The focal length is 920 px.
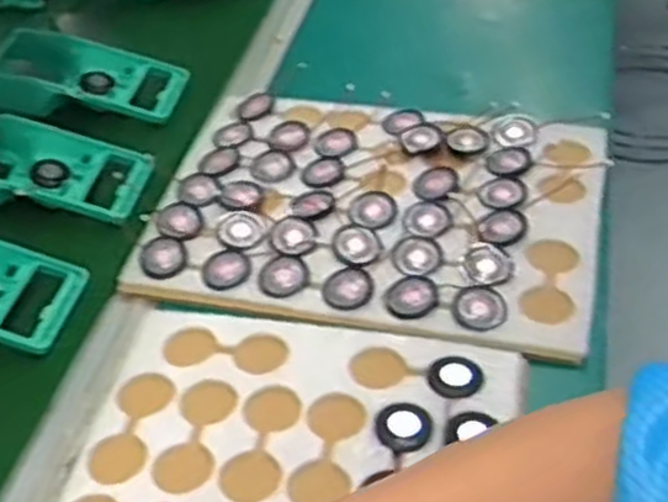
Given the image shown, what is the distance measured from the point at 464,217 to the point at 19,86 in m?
0.435

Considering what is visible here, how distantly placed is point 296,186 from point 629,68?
4.825ft

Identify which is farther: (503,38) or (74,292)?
(503,38)

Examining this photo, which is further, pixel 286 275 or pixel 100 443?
pixel 286 275

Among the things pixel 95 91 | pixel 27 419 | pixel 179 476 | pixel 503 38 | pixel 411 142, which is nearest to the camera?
pixel 179 476

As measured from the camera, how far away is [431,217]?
0.676 meters

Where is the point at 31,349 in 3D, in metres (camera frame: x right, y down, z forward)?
(-0.208, 0.068, 0.623)

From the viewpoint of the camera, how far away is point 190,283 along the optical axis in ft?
2.132

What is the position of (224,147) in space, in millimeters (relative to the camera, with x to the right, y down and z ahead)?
(-91, -86, 765)

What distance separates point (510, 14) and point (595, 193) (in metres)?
0.313

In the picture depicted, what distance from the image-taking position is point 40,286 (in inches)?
26.23

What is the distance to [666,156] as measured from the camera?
194.0 centimetres

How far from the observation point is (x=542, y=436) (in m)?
0.373

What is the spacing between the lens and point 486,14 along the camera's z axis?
951 millimetres

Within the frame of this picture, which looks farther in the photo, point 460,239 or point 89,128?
point 89,128

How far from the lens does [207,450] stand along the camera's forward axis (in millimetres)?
525

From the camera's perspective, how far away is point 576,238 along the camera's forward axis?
65.5 centimetres

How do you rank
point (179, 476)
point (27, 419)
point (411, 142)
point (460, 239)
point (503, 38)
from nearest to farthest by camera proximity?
point (179, 476)
point (27, 419)
point (460, 239)
point (411, 142)
point (503, 38)

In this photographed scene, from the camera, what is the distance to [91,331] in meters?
0.644

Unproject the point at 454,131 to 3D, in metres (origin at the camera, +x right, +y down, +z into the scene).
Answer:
(0.095, -0.094, 0.740)

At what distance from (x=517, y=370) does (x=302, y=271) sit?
0.544 ft

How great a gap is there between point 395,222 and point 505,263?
8.4cm

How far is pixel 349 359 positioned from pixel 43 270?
255mm
